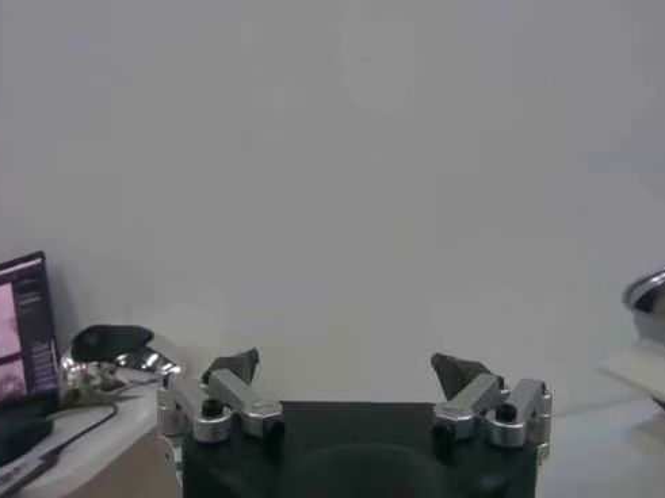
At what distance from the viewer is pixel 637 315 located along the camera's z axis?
33.1 centimetres

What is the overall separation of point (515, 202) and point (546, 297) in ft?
0.478

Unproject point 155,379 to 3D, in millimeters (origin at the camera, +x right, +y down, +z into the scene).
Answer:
(-264, 194, 658)

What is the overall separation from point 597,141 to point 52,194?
0.872m

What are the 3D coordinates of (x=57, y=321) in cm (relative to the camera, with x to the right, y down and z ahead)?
(-47.2, 12.4, 75.6)

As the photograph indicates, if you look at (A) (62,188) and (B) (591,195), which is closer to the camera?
(B) (591,195)

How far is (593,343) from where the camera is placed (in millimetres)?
641

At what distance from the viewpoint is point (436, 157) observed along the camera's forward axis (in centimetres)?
66.8

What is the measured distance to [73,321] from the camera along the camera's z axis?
2.475 ft

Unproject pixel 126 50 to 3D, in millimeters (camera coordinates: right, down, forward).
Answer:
(-340, -327, 730)

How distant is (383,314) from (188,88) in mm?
477

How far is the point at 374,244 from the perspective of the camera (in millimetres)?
683

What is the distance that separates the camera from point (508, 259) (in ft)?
2.154

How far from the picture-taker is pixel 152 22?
72.1cm

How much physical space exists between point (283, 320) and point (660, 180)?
0.583m

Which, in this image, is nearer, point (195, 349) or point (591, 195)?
point (591, 195)

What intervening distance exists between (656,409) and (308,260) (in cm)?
51.6

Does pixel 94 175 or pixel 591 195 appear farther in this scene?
pixel 94 175

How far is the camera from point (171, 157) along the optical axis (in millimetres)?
726

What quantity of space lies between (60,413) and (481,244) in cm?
66.8

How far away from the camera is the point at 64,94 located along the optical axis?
748 mm
